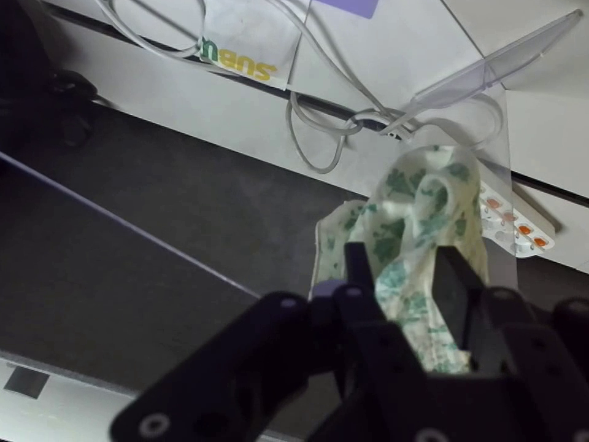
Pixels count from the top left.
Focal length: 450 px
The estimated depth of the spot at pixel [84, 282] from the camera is 26.4 inches.
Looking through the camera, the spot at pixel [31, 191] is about 28.3 inches away.
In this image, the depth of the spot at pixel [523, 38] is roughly 18.8 inches.
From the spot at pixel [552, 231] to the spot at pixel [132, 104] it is 27.9 inches.
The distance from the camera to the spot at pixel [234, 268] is 27.9 inches.
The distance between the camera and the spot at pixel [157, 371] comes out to 24.9 inches.
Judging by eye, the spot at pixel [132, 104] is 29.7 inches from the camera.
